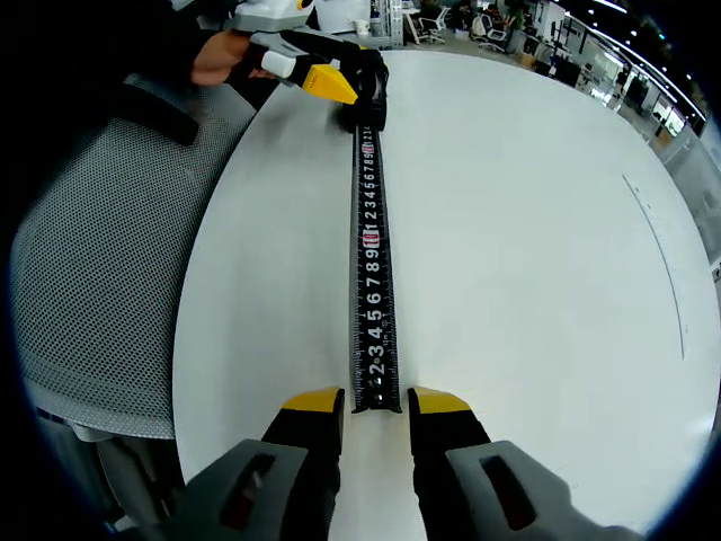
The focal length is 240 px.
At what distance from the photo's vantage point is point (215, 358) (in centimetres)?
14.2

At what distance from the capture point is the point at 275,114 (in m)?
0.265

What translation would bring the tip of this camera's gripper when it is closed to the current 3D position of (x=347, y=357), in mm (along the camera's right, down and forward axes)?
(-17, -13, 13)

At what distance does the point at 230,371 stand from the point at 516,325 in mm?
199

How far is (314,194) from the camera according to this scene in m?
0.190

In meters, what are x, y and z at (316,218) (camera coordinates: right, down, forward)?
(-0.042, -0.046, 0.179)

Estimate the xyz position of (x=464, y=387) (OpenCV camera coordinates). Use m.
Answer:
(0.057, 0.066, 0.126)

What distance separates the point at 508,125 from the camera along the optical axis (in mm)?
223

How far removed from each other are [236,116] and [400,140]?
25.5cm

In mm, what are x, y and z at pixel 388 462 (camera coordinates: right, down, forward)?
(11, 110, 111)

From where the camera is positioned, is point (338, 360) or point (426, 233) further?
point (426, 233)

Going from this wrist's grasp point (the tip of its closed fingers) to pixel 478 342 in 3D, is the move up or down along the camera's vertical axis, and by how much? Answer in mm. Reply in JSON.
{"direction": "up", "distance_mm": 21}

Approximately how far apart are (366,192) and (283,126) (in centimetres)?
18.4

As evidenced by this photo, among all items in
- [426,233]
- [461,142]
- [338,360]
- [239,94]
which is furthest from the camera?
[239,94]

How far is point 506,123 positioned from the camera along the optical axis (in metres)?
0.225

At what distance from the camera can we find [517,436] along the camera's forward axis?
10.7 cm

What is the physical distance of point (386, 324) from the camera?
130 millimetres

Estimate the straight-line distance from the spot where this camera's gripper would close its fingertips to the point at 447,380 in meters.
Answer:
0.043

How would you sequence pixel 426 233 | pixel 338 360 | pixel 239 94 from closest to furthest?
pixel 338 360 < pixel 426 233 < pixel 239 94

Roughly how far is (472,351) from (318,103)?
345mm

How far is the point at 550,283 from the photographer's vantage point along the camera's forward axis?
0.474 feet

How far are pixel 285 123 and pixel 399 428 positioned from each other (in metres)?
0.339

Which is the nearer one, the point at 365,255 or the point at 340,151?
the point at 365,255

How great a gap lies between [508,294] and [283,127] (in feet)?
0.992

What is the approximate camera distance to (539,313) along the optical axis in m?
0.137

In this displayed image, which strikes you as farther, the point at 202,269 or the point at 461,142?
the point at 461,142

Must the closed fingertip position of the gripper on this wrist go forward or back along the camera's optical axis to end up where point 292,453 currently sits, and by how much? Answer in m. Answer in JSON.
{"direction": "back", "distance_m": 0.074}
